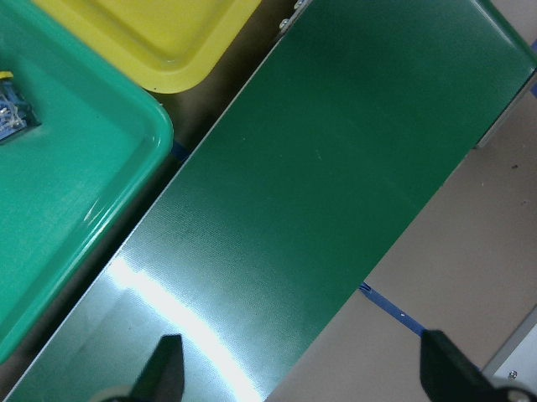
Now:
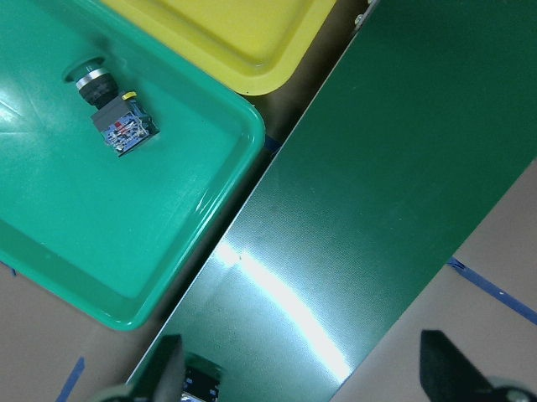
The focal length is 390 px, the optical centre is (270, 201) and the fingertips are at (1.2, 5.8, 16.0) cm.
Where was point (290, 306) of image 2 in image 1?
[193, 331]
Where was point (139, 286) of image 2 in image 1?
[3, 312]
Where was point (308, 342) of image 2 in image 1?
[214, 369]
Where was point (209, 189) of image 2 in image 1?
[101, 197]
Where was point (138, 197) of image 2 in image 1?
[9, 202]
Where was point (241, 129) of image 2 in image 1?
[144, 130]
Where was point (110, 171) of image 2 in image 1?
out of view
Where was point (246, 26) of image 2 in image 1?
[158, 17]
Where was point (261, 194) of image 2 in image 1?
[163, 206]
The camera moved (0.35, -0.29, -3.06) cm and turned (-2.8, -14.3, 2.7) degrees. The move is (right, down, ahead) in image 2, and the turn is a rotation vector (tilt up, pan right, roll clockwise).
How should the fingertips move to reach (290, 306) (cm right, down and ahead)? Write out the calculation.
Match in image 1: (193, 331)
Lens distortion: small
Without the rotation = (193, 331) rotated by (2.8, 14.3, -2.7) degrees = (297, 309)
Shift in x = 297 - 290 = 7 px, too small to triangulate
Depth by eye ~ 30.8 cm
Right of the camera = (x - centre x) * depth / focal length = (290 - 270) * 30.8 / 390 = 1.6 cm
Down from the camera = (y - centre y) * depth / focal length = (306 - 201) * 30.8 / 390 = 8.3 cm
From the fingertips = (right, down, depth) - fingertips = (1.6, 8.3, 30.8) - (1.2, 5.8, 16.0) = (0.4, 2.5, 14.8) cm
Is that point where the fingertips would close? no
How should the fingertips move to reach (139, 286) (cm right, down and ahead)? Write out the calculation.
Match in image 1: (3, 312)
Lens distortion: small
Without the rotation = (3, 312) rotated by (2.8, 14.3, -2.7) degrees = (134, 288)
Shift in x = 134 - 139 = -5 px, too small to triangulate
Depth by eye ~ 38.3 cm
Right of the camera = (x - centre x) * depth / focal length = (139 - 270) * 38.3 / 390 = -12.9 cm
Down from the camera = (y - centre y) * depth / focal length = (286 - 201) * 38.3 / 390 = 8.3 cm
From the fingertips = (right, down, depth) - fingertips = (-12.9, 8.3, 38.3) - (1.2, 5.8, 16.0) = (-14.1, 2.5, 22.3) cm
Is that point where the fingertips would close? no
